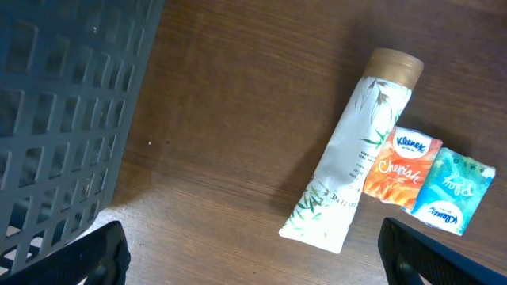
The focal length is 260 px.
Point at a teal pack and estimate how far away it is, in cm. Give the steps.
Location: (460, 177)
Endpoints: (430, 225), (467, 157)
Size in the image = √((467 - 430)² + (225 - 157)²) = 77 px
Actual size ≈ 7.6 cm
Depth = focal length × actual size / size in the image = 260 × 7.6 / 77 = 25.7 cm
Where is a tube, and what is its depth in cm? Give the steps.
Location: (319, 221)
Endpoints: (309, 243), (395, 51)
Size in the image = √((395 - 309)² + (243 - 51)²) = 210 px
Actual size ≈ 20.6 cm
Depth = focal length × actual size / size in the image = 260 × 20.6 / 210 = 25.5 cm
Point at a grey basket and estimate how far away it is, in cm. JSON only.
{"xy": [76, 43], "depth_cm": 17.3}
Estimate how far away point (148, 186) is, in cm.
31.1
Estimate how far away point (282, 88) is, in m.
0.29
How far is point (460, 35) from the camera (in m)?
0.27
